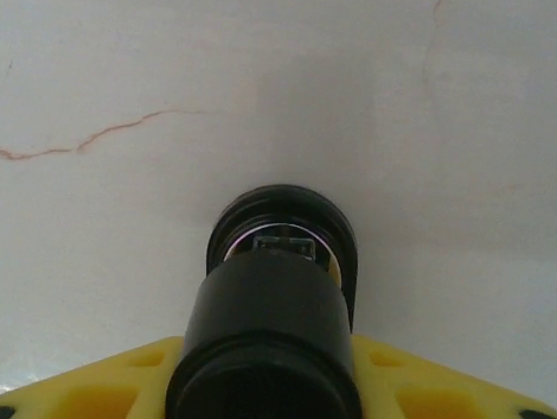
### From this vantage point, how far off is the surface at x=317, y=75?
It's roughly 4 inches from the lens.

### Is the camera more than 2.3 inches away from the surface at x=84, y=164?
Yes

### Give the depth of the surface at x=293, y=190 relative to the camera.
Somewhere near 4 inches.

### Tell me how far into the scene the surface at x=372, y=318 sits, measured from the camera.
It's roughly 5 inches from the lens.

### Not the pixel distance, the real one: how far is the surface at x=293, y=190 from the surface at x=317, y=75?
It comes to 1 inch.

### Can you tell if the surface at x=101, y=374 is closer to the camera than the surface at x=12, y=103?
Yes

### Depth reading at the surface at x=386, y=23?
The depth is 4 inches.

